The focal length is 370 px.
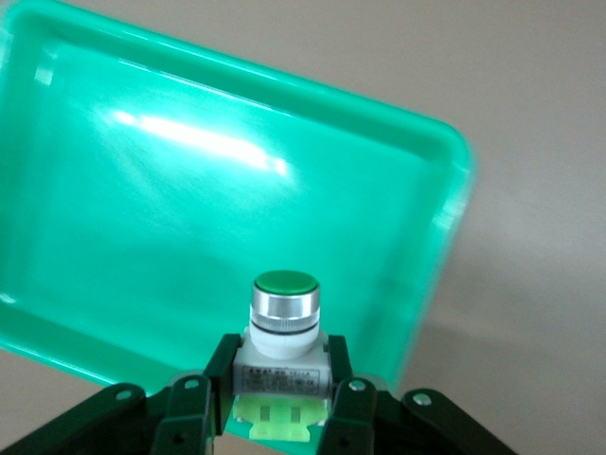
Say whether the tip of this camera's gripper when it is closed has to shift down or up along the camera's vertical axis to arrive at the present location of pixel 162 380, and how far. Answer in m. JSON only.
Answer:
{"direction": "down", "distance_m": 0.050}

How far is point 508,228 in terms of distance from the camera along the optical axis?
261 millimetres

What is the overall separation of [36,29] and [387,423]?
13.13 inches

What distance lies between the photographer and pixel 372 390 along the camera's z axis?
0.116 m

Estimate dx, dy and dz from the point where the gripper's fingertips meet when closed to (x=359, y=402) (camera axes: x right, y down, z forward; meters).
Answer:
(0.026, -0.011, -0.055)

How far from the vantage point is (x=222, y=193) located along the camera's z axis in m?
0.272

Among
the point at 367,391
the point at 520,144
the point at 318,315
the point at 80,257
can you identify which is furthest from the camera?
the point at 80,257

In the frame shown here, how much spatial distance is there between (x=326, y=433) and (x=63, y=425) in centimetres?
6.8

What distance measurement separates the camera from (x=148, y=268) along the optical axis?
0.282 metres

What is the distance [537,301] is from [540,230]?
0.052m

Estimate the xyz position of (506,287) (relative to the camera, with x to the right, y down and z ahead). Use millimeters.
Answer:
(146, 41, 265)

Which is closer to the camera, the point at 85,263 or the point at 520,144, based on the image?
the point at 520,144

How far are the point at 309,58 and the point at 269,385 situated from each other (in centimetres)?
21.9

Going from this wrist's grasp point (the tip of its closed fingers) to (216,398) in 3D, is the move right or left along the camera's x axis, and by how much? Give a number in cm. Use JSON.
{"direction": "left", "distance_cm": 2.0}

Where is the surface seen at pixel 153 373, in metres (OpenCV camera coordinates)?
(-0.115, 0.108, 0.277)

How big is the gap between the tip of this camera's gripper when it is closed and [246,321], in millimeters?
122

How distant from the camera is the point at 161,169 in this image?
10.77 inches

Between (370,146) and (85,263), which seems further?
(85,263)

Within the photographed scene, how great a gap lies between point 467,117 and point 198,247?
21.6cm

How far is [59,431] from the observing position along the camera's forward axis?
0.303ft

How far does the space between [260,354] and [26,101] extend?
27.5 cm

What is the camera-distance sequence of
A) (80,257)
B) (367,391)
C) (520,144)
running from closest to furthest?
(367,391)
(520,144)
(80,257)

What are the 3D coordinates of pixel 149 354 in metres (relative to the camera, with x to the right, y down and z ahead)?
(-0.124, 0.097, 0.288)

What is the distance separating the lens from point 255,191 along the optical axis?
0.887 feet

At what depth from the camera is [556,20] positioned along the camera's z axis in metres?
0.247

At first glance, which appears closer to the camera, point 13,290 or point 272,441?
point 272,441

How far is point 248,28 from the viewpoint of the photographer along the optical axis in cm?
26.0
